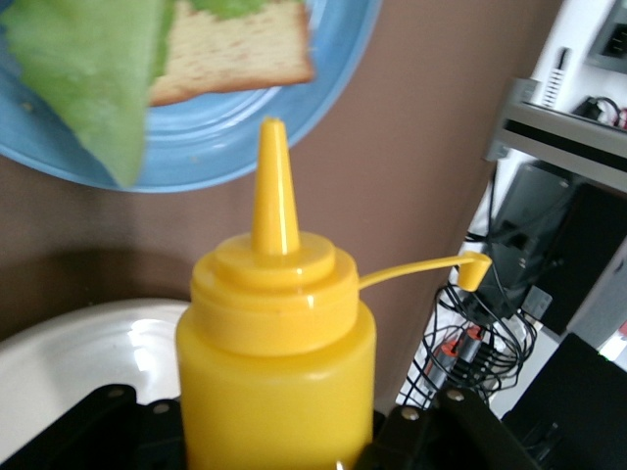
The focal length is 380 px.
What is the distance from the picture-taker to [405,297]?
1.504 ft

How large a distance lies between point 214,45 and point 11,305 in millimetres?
157

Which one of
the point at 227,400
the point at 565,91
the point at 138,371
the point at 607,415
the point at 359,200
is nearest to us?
the point at 227,400

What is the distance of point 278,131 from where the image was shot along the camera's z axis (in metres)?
0.083

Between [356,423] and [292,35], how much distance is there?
0.547 ft

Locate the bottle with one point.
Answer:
(276, 364)

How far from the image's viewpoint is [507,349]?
2.370 ft

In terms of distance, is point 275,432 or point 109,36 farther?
point 109,36

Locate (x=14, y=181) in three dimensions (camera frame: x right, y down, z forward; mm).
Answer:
(-129, -23, 160)

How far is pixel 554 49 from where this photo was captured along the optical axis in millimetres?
372

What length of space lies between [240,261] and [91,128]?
0.227 ft

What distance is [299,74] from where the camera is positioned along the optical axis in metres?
0.191

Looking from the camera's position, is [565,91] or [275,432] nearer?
[275,432]

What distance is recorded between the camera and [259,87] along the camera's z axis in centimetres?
18.3

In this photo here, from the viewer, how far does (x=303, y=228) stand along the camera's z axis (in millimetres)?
287

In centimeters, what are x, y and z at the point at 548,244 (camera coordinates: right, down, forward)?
(32.0, 1.1, 51.9)

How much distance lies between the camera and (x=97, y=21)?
4.14 inches

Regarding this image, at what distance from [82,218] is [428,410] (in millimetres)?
174
